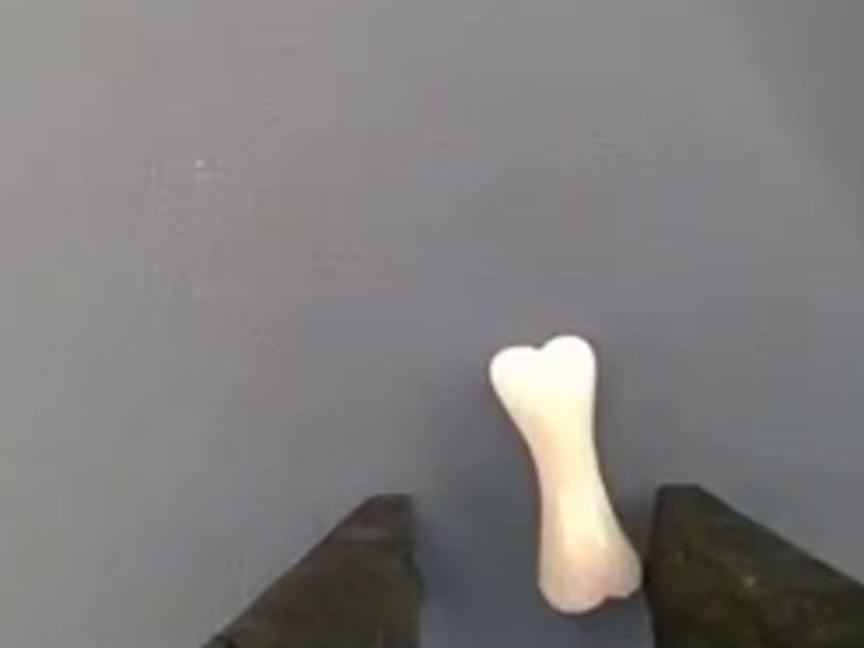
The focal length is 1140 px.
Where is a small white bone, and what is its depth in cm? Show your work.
Position in the image: (568, 471)
Edge pixels: (537, 344), (599, 603)
Size in pixels = √((599 − 537)² + (603 − 344)²) = 266 px
Real size ≈ 2.5 cm
Distance = focal length × real size / size in pixels = 1140 × 2.5 / 266 = 10.7 cm
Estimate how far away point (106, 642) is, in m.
0.106
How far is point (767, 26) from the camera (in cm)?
10.4
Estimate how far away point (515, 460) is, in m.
0.105
